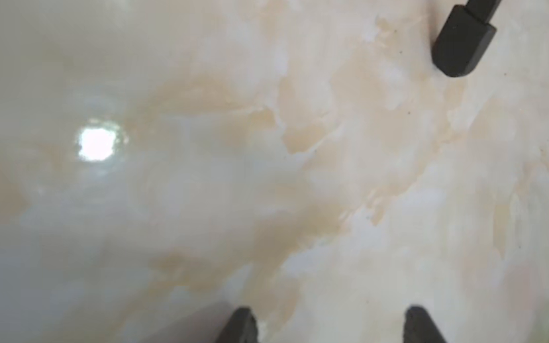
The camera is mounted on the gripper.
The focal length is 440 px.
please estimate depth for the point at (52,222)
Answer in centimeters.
about 8.4 centimeters
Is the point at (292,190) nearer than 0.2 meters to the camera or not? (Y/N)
Y
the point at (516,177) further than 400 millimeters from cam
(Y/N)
N
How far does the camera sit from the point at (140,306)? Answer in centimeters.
about 9.4 centimeters
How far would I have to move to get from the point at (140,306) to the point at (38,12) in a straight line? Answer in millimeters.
about 53 millimeters
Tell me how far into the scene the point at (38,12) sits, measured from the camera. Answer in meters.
about 0.079 meters
